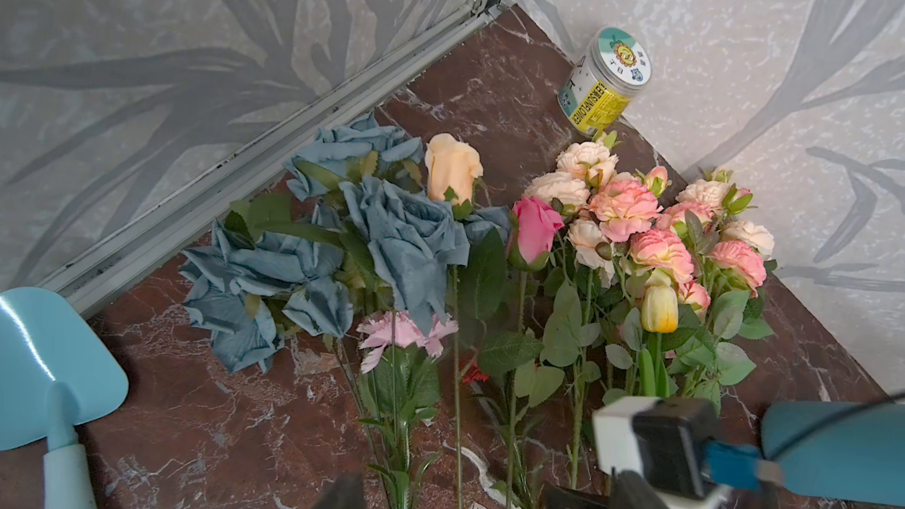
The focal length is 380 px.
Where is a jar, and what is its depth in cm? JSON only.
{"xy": [613, 71], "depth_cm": 43.1}
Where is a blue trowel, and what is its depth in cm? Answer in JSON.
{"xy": [50, 381], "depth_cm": 24.3}
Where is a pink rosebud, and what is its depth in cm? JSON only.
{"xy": [734, 256], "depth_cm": 43.5}
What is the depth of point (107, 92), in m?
0.250
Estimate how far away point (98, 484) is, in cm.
24.5
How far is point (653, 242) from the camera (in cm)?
37.9
